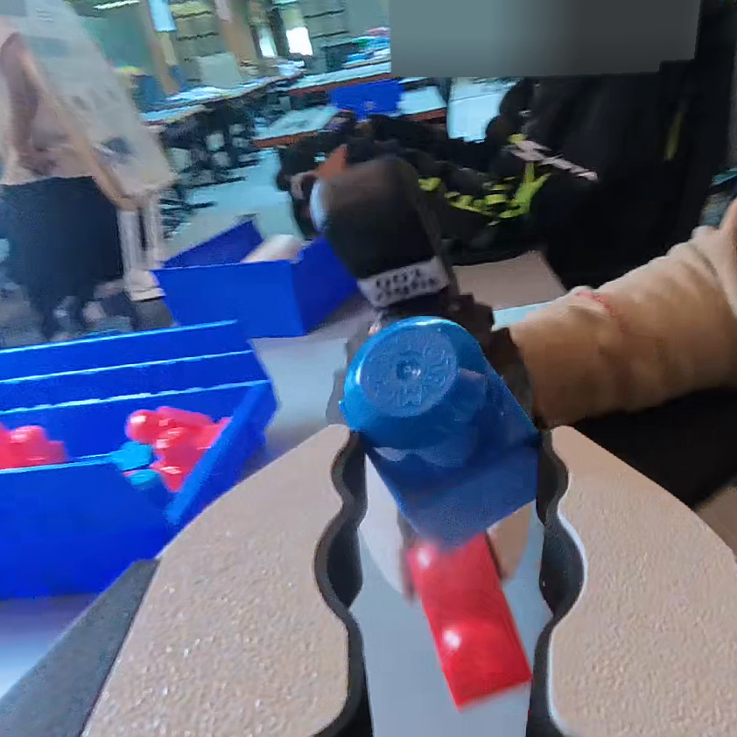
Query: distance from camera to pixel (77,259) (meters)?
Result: 2.143 meters
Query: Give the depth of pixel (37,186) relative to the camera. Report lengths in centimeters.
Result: 199.3 centimeters
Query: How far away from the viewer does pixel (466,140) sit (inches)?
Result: 49.3 inches
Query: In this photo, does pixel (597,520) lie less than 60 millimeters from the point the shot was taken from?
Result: no
